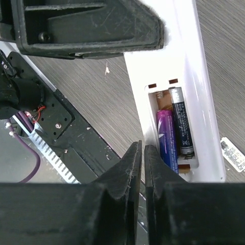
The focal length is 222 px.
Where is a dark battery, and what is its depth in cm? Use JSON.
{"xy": [181, 125], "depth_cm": 13.4}
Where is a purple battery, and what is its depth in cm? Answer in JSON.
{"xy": [166, 136], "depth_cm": 13.4}
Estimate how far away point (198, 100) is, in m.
0.128
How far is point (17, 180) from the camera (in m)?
0.499
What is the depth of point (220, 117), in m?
0.350
